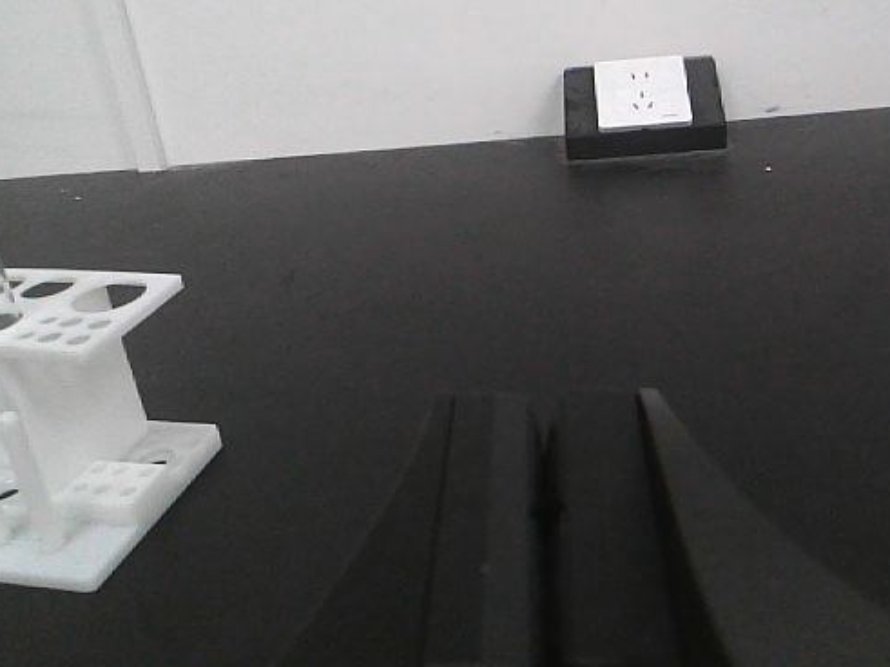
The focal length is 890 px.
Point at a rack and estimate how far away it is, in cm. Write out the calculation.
Pixel: (51, 412)
Endpoints: (91, 270), (91, 591)
Apparent size = 591 - 270 = 321 px
True size ~ 14.3 cm
Depth = focal length * true size / apparent size = 890 * 14.3 / 321 = 39.6 cm
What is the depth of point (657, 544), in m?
0.087
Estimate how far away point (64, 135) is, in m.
0.928
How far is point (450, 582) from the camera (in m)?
0.078
